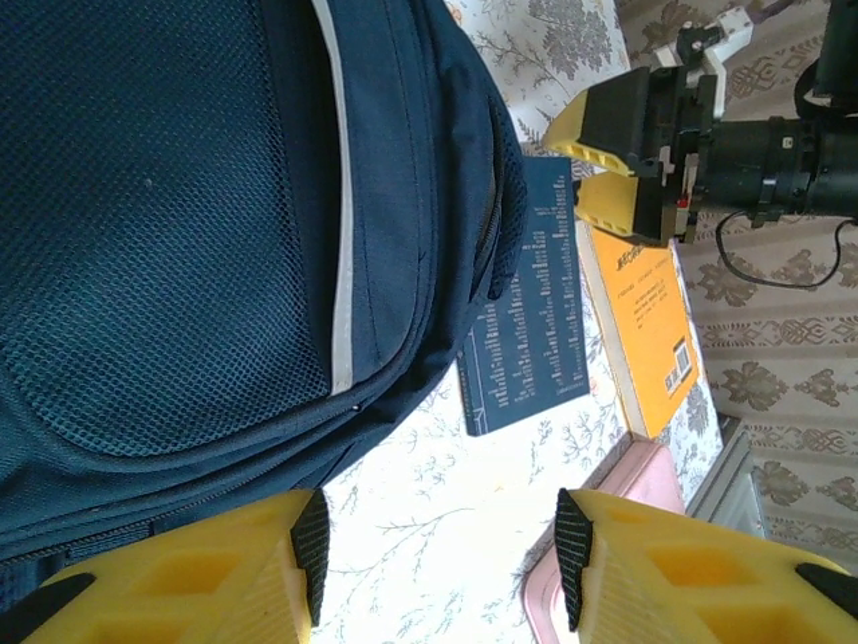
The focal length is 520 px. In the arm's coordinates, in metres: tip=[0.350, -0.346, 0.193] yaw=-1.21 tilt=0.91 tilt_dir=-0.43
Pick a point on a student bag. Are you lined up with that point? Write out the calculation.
Student bag: at (176, 228)
Where the gripper would land, going straight down: (211, 461)
Error right in the picture ≈ -0.021 m
Error up in the picture ≈ 0.075 m
Picture right, in the arm's axes = (cos(yaw), sin(yaw)) = (cos(-1.21), sin(-1.21)) = (0.353, -0.936)
Picture up, in the arm's axes = (-sin(yaw), cos(yaw)) = (0.936, 0.353)
Move = error right * picture right + error up * picture up = -0.021 * (0.353, -0.936) + 0.075 * (0.936, 0.353) = (0.063, 0.046) m
Target = tip + move = (0.350, -0.346) + (0.063, 0.046) = (0.413, -0.300) m
Length of the move = sqrt(0.063^2 + 0.046^2) = 0.078 m
Lined up (within 0.02 m)? 0.078 >= 0.02, so no
